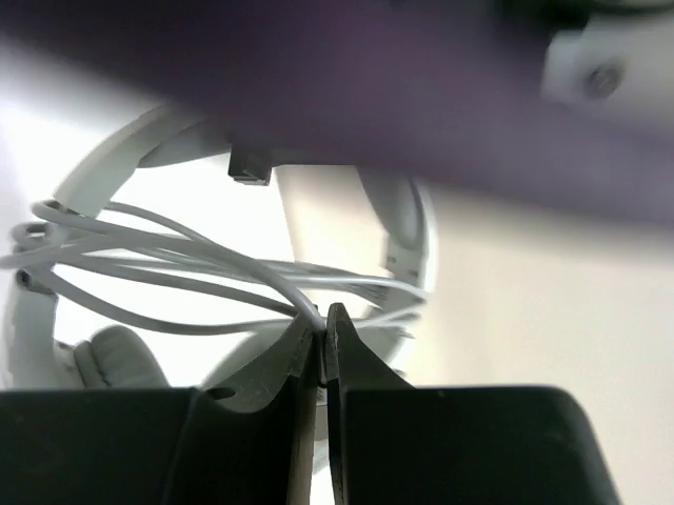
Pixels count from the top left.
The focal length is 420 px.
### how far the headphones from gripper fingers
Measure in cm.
approximately 8.0 cm

